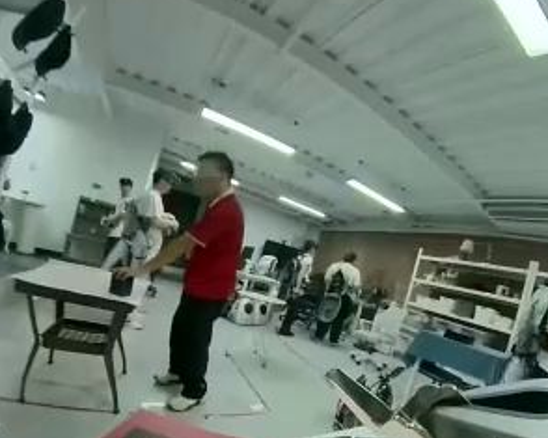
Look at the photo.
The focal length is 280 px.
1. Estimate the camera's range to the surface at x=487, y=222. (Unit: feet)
12.9 ft
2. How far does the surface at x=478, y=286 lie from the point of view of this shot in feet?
11.5 ft
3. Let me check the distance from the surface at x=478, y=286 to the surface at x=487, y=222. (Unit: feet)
3.9 ft
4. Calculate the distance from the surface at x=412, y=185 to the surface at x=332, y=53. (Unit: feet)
9.0 ft
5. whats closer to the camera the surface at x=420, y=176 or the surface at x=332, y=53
the surface at x=332, y=53
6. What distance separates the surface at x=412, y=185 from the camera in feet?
14.3 ft
